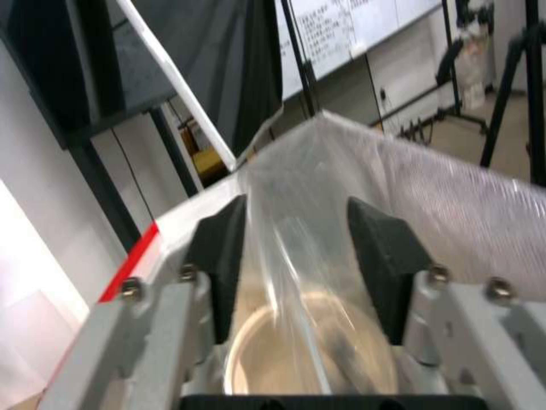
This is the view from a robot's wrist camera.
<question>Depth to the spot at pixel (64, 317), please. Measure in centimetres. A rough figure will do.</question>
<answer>68 centimetres or so.</answer>
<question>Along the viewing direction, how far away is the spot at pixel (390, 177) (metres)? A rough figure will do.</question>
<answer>It's roughly 0.21 metres from the lens.</answer>
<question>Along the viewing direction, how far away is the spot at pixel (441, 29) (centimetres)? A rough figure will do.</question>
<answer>230 centimetres.</answer>
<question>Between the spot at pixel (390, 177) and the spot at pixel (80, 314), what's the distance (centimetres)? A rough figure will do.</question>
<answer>About 80 centimetres, straight-line.</answer>
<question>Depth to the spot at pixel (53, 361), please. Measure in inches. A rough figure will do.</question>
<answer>The camera is 28 inches from the spot at pixel (53, 361).</answer>
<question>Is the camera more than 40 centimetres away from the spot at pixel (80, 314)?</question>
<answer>Yes.</answer>
